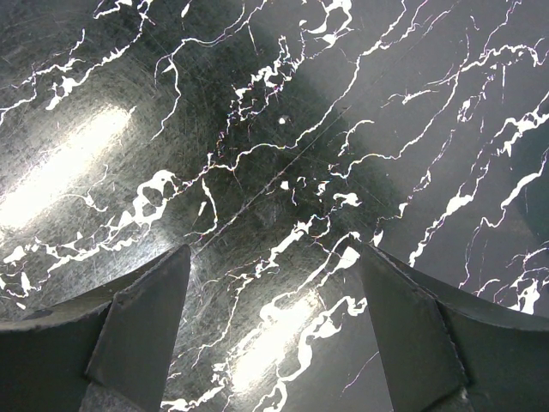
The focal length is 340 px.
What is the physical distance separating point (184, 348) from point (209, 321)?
0.091 ft

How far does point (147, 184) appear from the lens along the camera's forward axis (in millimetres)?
241

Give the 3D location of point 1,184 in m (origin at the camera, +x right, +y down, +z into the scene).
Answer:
(-0.186, -0.017, 0.223)

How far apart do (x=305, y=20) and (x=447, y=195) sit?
0.186 metres

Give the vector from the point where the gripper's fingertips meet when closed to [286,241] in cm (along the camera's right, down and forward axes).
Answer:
(0.8, 0.6, 11.6)

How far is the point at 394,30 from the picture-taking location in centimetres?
26.7

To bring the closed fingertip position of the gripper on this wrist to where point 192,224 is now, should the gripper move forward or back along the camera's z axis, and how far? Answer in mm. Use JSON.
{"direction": "forward", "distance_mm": 101}

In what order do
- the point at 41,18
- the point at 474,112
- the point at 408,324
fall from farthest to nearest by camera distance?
1. the point at 474,112
2. the point at 41,18
3. the point at 408,324

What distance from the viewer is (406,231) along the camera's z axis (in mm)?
285

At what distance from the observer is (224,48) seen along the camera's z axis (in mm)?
243

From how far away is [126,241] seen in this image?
9.53 inches

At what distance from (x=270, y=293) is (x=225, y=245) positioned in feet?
0.173

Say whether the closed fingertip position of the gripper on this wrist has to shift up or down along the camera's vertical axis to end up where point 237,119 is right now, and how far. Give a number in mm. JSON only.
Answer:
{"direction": "up", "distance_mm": 86}

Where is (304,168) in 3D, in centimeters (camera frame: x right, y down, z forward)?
(2.1, -3.2, 26.3)

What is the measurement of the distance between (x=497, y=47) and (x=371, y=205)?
17.8 centimetres

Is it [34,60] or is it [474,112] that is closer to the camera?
[34,60]

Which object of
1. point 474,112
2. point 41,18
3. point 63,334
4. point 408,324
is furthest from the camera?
point 474,112

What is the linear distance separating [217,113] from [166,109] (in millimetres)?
36

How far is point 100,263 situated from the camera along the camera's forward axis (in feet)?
0.787

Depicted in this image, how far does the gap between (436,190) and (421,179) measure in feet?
0.056

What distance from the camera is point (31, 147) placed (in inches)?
8.85

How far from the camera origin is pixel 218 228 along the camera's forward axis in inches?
10.00

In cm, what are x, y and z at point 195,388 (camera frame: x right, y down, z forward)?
(-6.5, 14.0, 26.1)

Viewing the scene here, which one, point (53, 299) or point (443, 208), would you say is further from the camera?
point (443, 208)

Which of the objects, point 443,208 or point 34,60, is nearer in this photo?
point 34,60

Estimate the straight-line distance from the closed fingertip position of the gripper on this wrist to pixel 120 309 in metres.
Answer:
0.075

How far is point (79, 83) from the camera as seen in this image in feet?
0.744
